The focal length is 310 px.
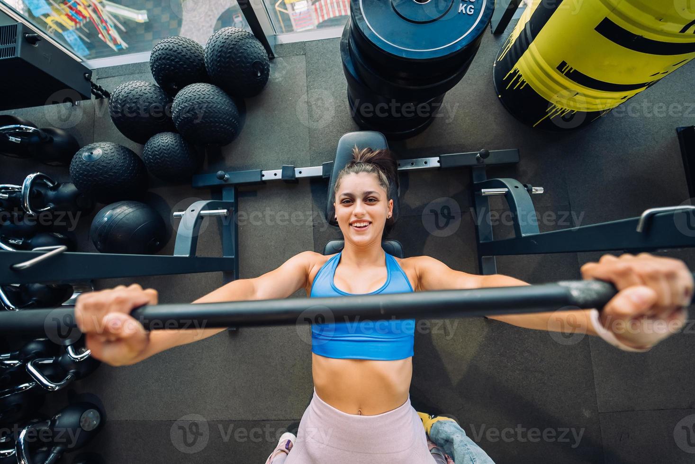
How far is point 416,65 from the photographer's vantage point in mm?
1185

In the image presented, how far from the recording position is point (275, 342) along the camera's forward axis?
186cm

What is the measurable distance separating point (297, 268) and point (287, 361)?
0.76m

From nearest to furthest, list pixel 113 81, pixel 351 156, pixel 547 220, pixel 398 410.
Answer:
pixel 398 410
pixel 351 156
pixel 547 220
pixel 113 81

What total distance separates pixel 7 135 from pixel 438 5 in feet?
7.87

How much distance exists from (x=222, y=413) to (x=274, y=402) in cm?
32

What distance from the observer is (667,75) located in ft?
6.20

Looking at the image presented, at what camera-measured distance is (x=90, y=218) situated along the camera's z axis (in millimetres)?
2055

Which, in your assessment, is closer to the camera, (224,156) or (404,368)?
(404,368)

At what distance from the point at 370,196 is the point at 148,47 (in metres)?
2.14

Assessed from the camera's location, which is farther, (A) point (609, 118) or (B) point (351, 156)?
(A) point (609, 118)

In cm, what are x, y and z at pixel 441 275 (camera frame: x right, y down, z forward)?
(40, 18, 130)

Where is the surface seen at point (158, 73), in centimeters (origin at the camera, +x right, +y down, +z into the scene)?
(-107, -90, 175)

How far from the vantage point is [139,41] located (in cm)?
219

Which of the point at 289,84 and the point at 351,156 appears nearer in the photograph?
the point at 351,156

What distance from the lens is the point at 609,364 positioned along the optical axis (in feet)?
5.64

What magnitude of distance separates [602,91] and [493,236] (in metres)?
0.85

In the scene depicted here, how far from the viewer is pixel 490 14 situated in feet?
3.75

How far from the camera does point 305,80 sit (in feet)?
6.72

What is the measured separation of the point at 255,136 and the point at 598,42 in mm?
1789

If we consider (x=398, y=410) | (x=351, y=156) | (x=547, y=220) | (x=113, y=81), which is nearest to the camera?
(x=398, y=410)

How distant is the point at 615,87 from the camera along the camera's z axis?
4.39ft

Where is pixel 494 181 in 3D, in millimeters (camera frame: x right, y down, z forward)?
(765, -265, 1604)
